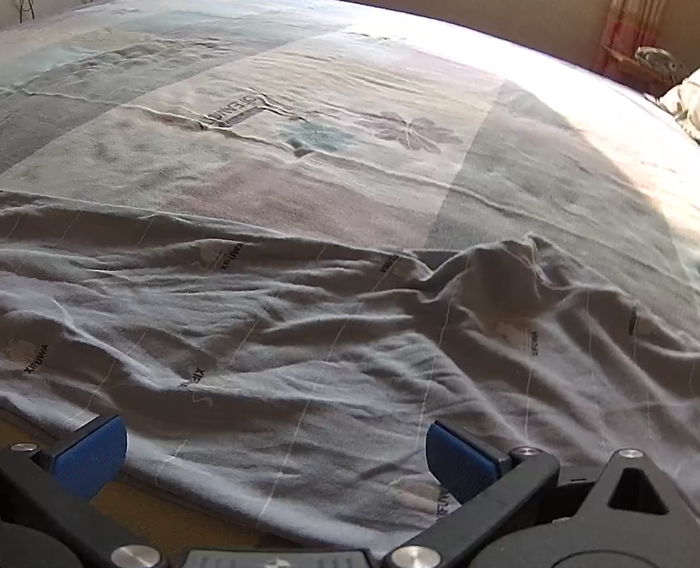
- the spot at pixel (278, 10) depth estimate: 107.8 centimeters.
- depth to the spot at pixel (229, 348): 21.8 centimeters.
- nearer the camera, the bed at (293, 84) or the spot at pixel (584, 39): The bed at (293, 84).
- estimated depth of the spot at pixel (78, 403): 18.1 centimeters.
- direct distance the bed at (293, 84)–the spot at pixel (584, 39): 219.7 centimeters.
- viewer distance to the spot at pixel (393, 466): 18.6 centimeters.
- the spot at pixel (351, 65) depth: 65.5 centimeters.
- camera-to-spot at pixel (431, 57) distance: 79.7 centimeters.
